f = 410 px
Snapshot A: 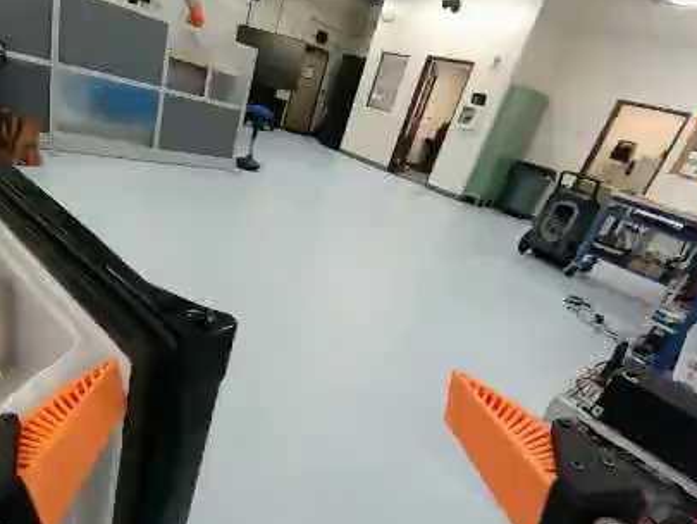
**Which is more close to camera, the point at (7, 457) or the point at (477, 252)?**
The point at (7, 457)

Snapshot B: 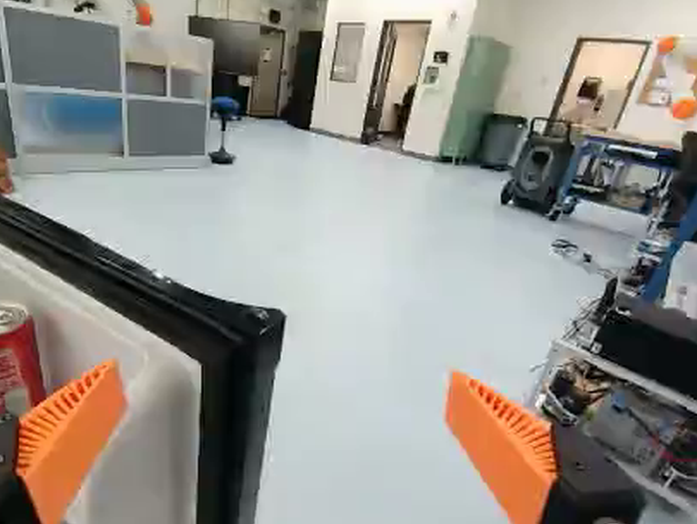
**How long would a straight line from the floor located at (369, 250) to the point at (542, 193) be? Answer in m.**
Around 2.70 m

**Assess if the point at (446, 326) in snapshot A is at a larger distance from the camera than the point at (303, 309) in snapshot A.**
Yep

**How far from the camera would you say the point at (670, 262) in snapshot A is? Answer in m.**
Around 4.32 m

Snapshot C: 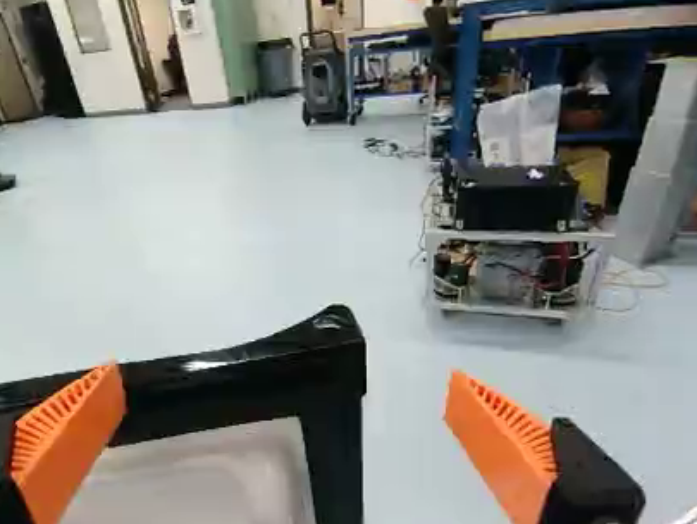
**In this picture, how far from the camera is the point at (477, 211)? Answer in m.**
Around 1.33 m

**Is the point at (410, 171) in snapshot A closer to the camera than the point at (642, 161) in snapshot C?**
Nope

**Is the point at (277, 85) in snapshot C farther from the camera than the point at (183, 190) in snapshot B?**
Yep

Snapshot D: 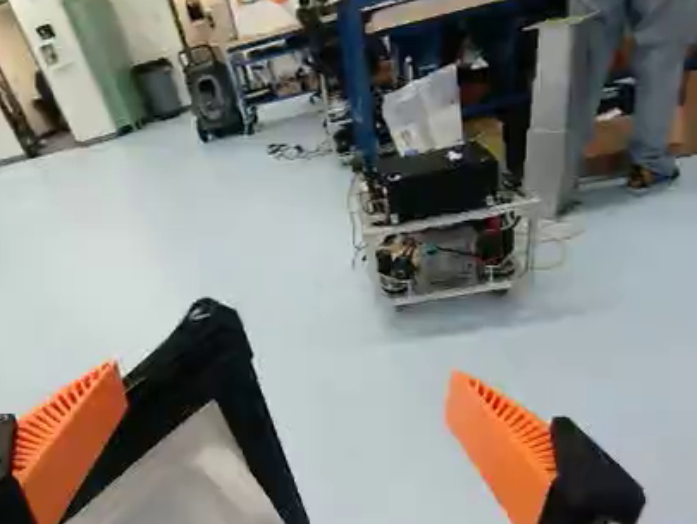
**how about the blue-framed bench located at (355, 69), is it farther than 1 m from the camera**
Yep

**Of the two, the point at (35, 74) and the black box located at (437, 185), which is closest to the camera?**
The black box located at (437, 185)

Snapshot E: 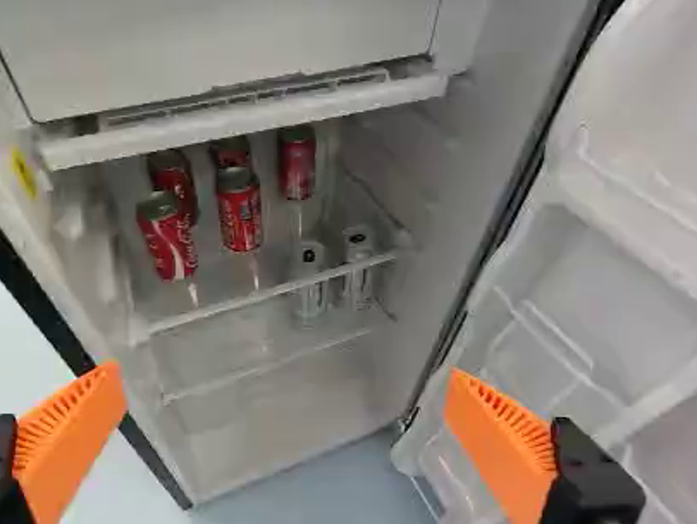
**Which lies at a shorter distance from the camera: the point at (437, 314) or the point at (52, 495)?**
The point at (52, 495)

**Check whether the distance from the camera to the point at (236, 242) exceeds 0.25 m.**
Yep

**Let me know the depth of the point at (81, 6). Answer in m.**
Around 0.24 m

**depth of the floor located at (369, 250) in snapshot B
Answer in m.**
Around 2.83 m

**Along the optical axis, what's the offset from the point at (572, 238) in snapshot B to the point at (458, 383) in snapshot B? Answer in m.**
Around -3.82 m

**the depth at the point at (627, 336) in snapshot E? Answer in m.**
Around 0.33 m

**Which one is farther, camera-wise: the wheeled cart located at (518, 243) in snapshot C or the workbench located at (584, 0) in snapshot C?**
The workbench

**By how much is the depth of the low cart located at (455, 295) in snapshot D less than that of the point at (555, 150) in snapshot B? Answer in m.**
3.09 m

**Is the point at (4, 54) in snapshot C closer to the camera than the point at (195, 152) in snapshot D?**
Nope

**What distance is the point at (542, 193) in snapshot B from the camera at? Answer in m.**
Around 4.67 m

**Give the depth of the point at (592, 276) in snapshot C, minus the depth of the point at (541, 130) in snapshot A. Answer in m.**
-5.39 m

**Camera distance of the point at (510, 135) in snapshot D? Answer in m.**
Around 2.27 m

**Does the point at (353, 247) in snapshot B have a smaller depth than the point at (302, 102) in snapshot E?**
Nope

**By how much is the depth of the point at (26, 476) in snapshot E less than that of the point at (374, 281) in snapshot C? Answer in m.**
1.70 m

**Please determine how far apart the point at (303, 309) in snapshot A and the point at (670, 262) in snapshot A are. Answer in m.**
Around 3.97 m

